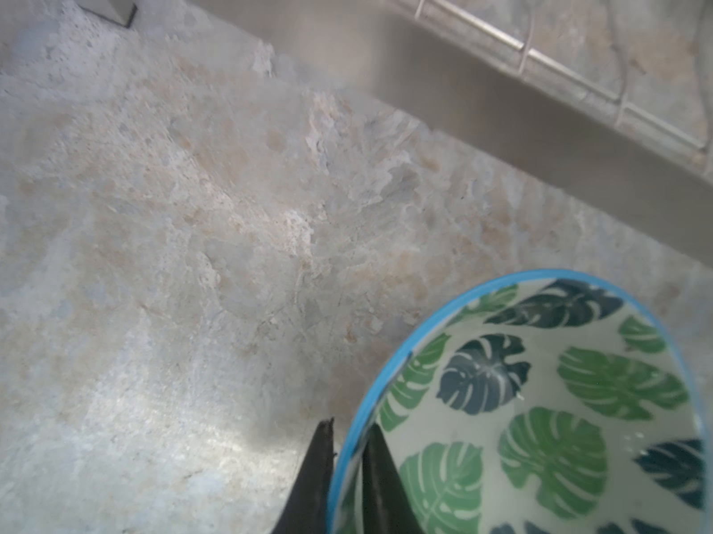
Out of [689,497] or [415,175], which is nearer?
[689,497]

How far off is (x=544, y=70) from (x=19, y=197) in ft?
0.777

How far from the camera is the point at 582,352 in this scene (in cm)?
10.0

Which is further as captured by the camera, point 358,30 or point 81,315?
point 358,30

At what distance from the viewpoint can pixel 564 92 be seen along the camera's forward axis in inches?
5.97

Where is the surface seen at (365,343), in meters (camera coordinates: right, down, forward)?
(0.003, 0.031, 0.132)

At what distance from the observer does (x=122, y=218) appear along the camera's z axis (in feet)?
0.389

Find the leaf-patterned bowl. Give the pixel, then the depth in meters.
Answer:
(545, 417), 0.112 meters

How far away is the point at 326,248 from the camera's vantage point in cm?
13.1

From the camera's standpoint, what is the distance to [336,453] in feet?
0.413

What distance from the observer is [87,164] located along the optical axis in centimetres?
11.7

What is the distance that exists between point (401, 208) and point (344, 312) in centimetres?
5.1

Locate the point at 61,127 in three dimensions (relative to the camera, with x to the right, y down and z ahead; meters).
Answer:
(-0.118, -0.053, 0.116)

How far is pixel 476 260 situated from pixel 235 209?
110 millimetres

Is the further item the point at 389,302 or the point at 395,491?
the point at 389,302

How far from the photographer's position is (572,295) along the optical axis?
0.089 meters

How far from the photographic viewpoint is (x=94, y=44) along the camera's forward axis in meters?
0.119
